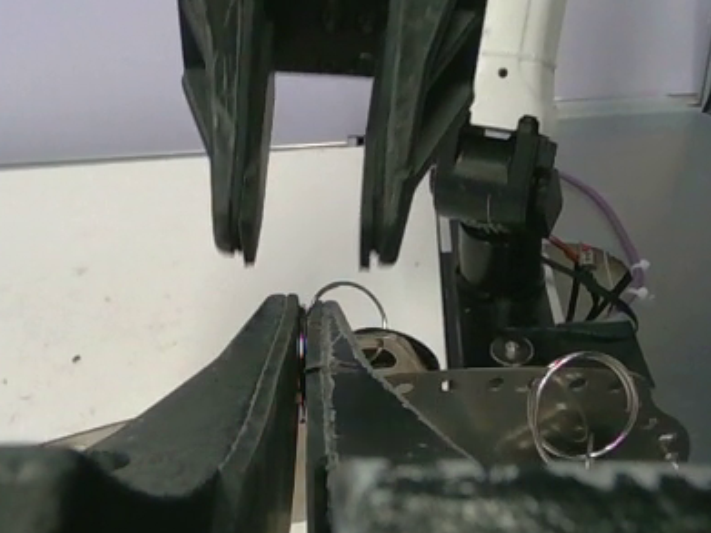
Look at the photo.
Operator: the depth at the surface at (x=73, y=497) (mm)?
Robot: 38
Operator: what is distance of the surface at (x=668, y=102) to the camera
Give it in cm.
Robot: 83.8
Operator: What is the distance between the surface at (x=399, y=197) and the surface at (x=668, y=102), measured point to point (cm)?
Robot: 76.5
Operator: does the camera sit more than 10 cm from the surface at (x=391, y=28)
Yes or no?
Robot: Yes
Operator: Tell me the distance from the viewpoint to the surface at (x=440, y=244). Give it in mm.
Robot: 682
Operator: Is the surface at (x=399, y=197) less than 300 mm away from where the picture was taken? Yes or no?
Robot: Yes
